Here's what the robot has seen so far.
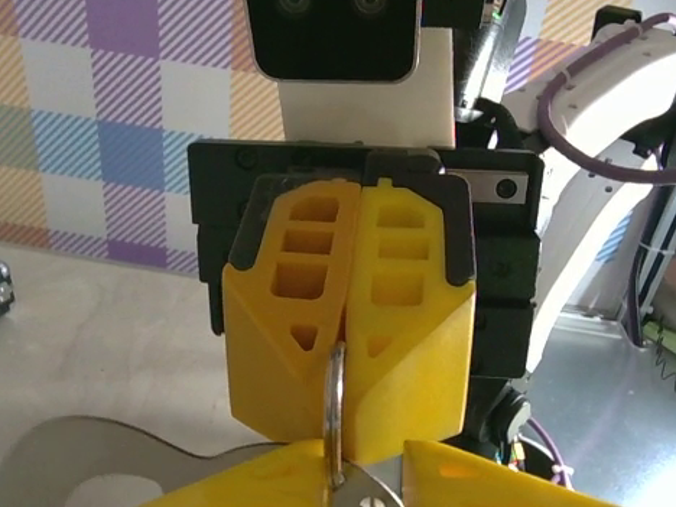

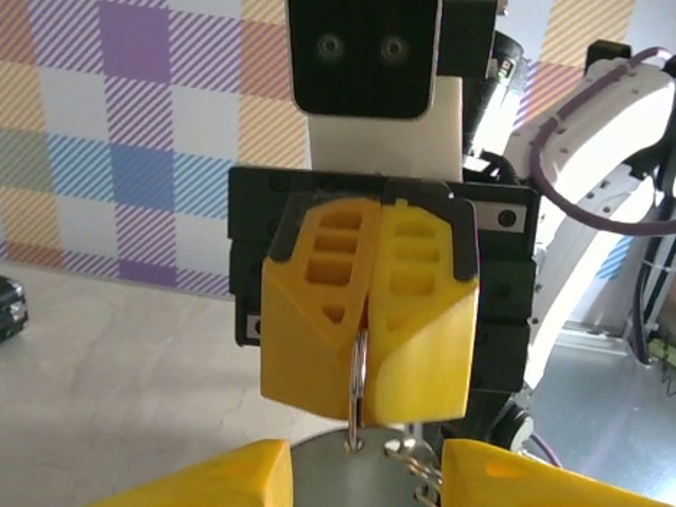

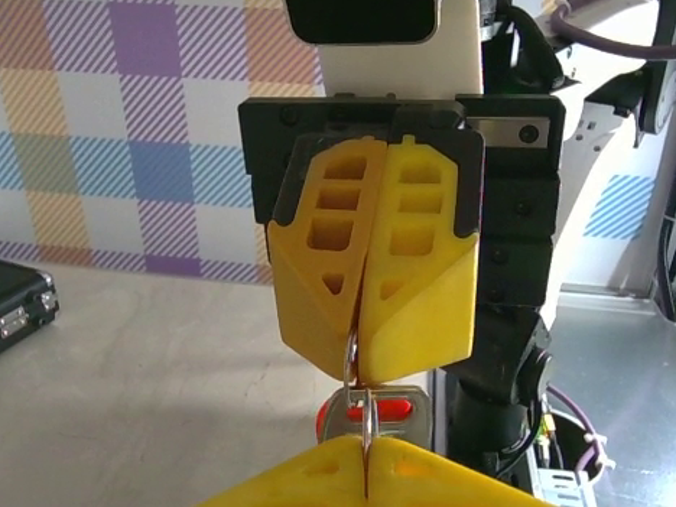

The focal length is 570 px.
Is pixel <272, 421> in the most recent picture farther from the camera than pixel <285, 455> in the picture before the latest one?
yes
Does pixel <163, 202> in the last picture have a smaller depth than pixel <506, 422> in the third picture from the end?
no
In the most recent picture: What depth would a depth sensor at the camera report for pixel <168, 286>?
756 millimetres
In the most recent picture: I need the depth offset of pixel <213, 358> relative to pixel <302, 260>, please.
495 millimetres
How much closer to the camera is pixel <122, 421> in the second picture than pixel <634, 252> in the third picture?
188 millimetres
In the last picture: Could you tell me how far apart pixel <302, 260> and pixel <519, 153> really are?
88 millimetres
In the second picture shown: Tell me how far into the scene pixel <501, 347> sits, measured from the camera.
180 millimetres
